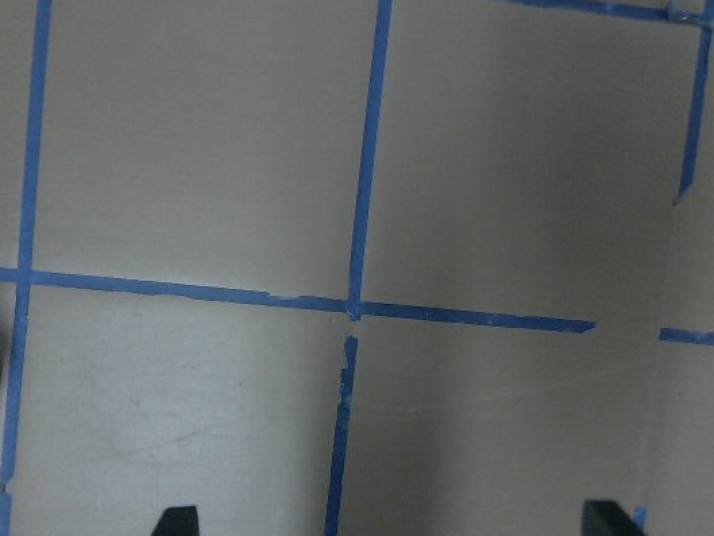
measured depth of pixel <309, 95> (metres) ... 0.46
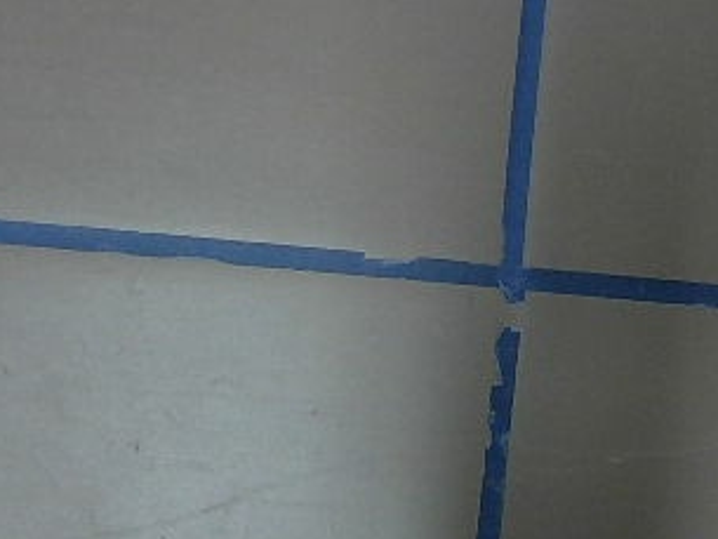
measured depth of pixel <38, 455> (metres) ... 0.47
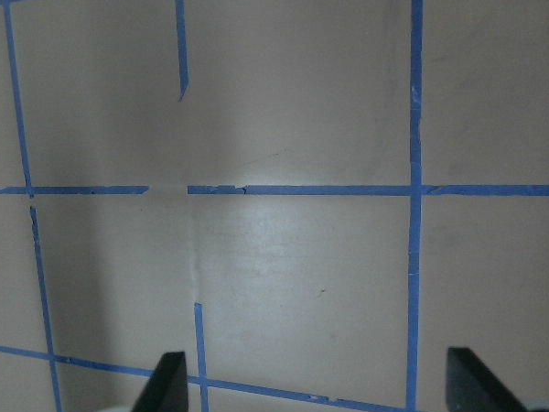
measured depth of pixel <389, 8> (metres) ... 0.39
